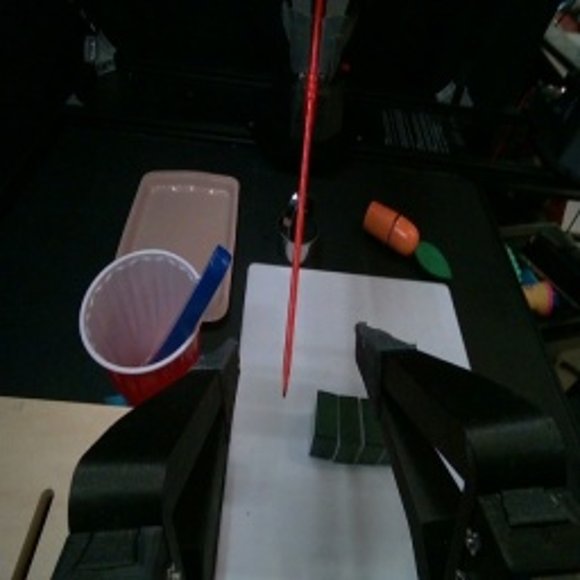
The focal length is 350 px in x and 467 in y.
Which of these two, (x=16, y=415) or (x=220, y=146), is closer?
(x=16, y=415)

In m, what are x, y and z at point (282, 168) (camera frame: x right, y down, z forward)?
(-0.015, -0.169, 0.618)

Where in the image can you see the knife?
(302, 205)

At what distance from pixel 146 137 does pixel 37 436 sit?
0.49 m

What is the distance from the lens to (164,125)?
64.1cm

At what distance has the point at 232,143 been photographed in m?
0.64

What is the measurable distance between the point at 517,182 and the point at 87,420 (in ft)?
2.52

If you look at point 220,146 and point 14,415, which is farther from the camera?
point 220,146

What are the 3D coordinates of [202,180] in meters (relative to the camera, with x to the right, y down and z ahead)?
(-0.141, -0.140, 0.561)

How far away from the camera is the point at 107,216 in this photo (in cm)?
52.3

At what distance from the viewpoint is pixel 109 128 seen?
63.9cm

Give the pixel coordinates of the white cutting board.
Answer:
[420, 340]

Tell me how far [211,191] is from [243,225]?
0.249ft

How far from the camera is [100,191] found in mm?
549

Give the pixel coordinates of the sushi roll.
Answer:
[343,427]

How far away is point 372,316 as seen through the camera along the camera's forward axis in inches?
18.25

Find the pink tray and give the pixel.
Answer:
(182,216)

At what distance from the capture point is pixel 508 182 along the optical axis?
679 mm

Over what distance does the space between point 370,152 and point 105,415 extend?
570mm

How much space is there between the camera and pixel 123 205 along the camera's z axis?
1.764ft
